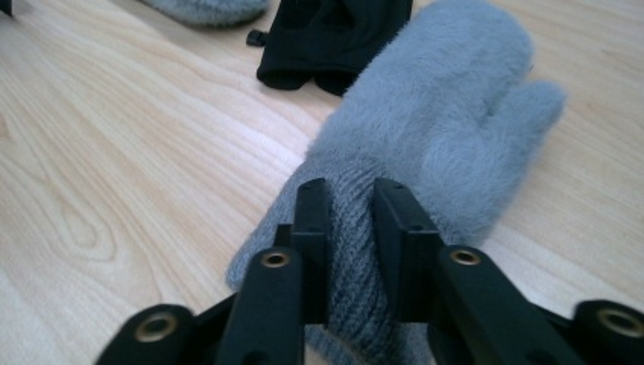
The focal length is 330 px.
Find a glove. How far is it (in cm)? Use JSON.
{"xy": [441, 120], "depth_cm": 15.7}
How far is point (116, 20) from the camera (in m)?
0.26
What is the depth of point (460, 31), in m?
0.18
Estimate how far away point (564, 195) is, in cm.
16.9
